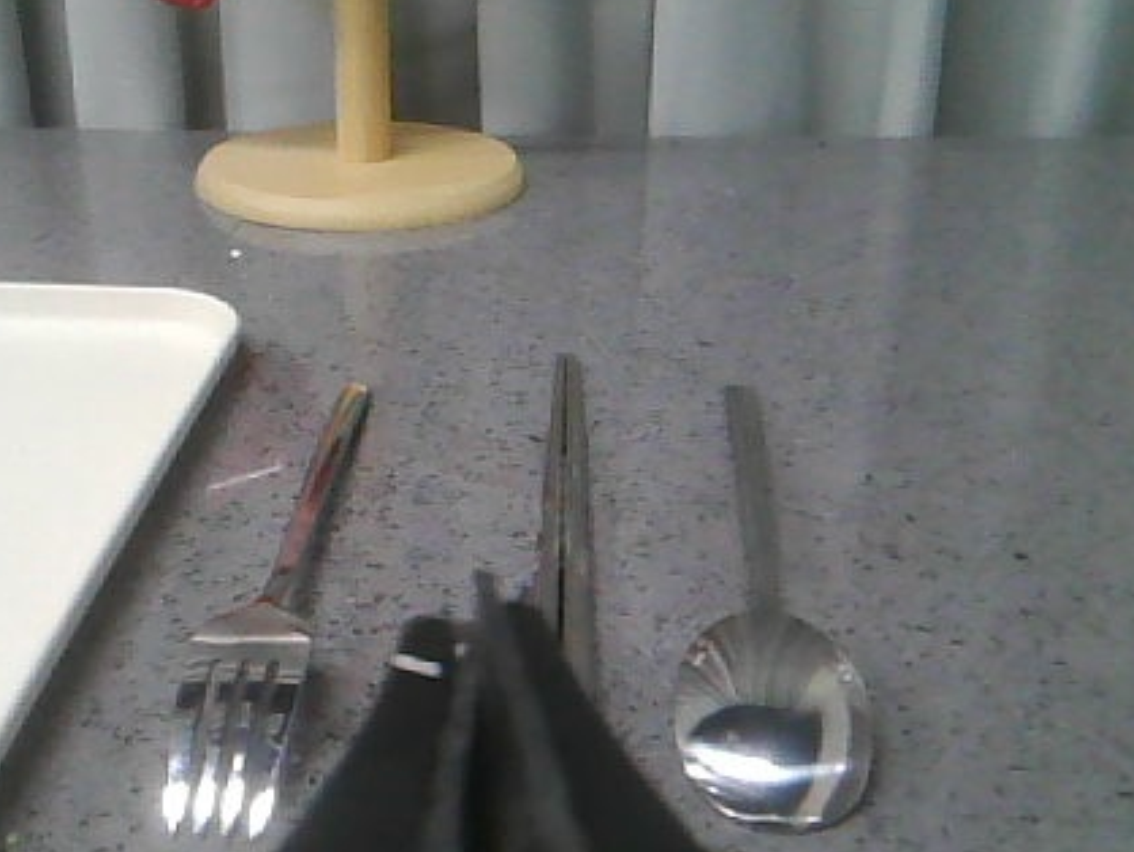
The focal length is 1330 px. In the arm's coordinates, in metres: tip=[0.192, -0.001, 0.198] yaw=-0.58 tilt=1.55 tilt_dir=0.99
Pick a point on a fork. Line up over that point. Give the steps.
Fork: pixel (275, 614)
Where the gripper would land: below the picture
Error right in the picture: about -0.044 m
Error up in the picture: about 0.136 m
Picture right, in the arm's axes = (cos(yaw), sin(yaw)) = (cos(-0.58), sin(-0.58)) = (0.836, -0.548)
Picture up, in the arm's axes = (-sin(yaw), cos(yaw)) = (0.548, 0.836)
Move = error right * picture right + error up * picture up = -0.044 * (0.836, -0.548) + 0.136 * (0.548, 0.836) = (0.038, 0.138) m
New position = tip + move = (0.192, -0.001) + (0.038, 0.138) = (0.230, 0.137) m
Distance to move = sqrt(0.038^2 + 0.138^2) = 0.143 m
Lined up to begin with (within 0.02 m)? 0.143 >= 0.02, so no
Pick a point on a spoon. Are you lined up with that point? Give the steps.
Spoon: pixel (766, 663)
Where the gripper would land: below the picture
Error right in the picture: about 0.055 m
Error up in the picture: about 0.131 m
Picture right, in the arm's axes = (cos(yaw), sin(yaw)) = (cos(-0.58), sin(-0.58)) = (0.836, -0.548)
Picture up, in the arm's axes = (-sin(yaw), cos(yaw)) = (0.548, 0.836)
Move = error right * picture right + error up * picture up = 0.055 * (0.836, -0.548) + 0.131 * (0.548, 0.836) = (0.118, 0.079) m
New position = tip + move = (0.192, -0.001) + (0.118, 0.079) = (0.310, 0.078) m
Distance to move = sqrt(0.118^2 + 0.079^2) = 0.142 m
Lined up (within 0.02 m)? 0.142 >= 0.02, so no
